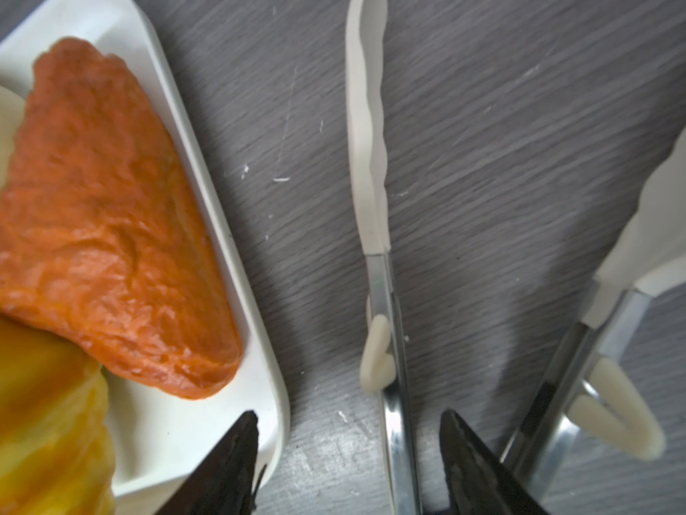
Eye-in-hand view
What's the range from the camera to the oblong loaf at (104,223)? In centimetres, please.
9.5 cm from the camera.
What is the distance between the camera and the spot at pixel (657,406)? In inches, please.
About 3.7 in.
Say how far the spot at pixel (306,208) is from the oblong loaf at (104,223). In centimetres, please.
6.7 cm or so.
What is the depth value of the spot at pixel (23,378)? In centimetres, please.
10.3 cm, roughly.
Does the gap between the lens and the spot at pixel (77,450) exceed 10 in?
No
